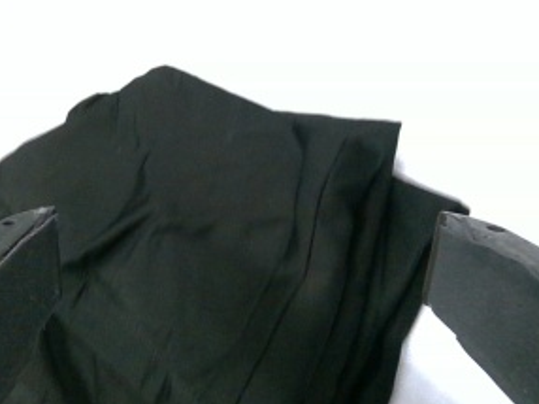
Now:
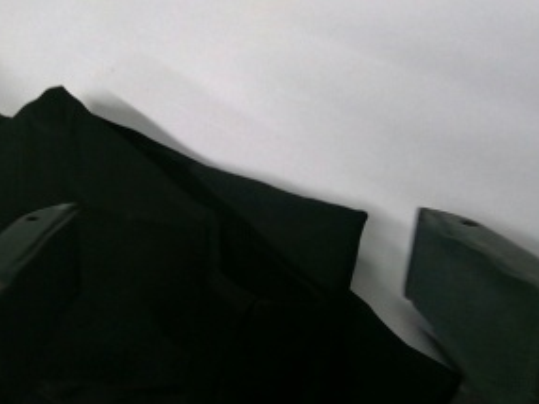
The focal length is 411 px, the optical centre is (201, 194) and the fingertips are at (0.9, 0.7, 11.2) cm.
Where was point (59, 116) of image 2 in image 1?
[166, 84]
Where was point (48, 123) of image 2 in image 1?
[155, 89]
